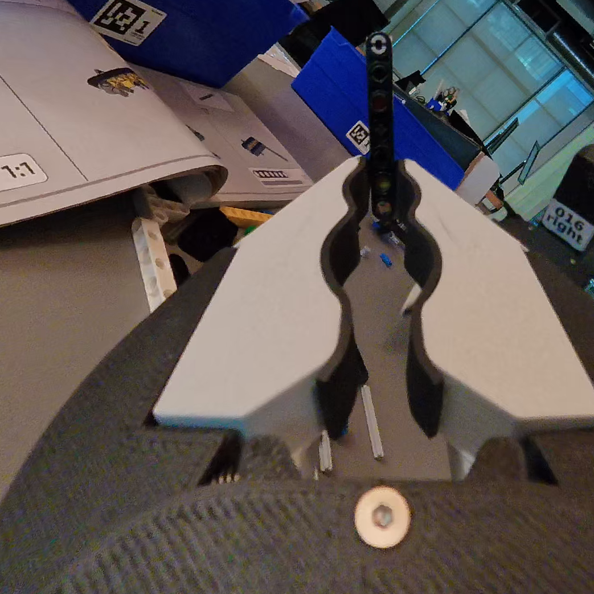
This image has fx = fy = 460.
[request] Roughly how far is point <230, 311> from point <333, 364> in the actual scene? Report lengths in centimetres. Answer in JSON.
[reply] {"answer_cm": 2.2}
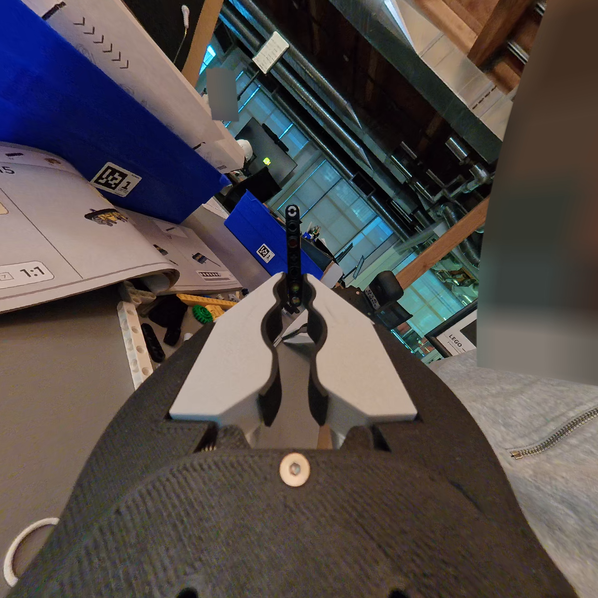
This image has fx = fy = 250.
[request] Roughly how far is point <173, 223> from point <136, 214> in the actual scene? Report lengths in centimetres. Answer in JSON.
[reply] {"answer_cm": 7.2}
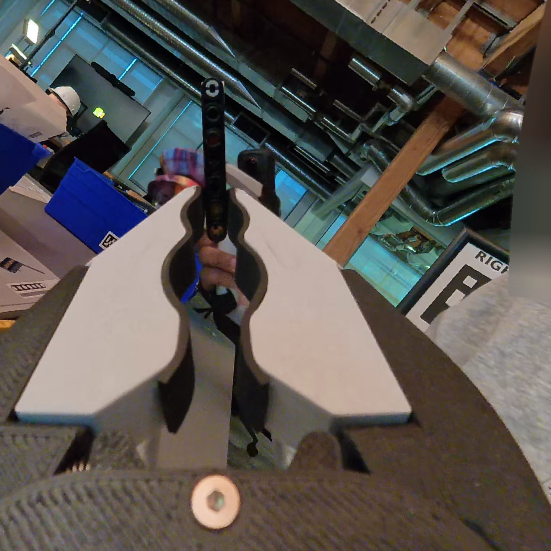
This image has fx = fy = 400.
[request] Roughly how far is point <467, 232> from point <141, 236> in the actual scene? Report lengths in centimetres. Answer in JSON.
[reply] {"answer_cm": 94.8}
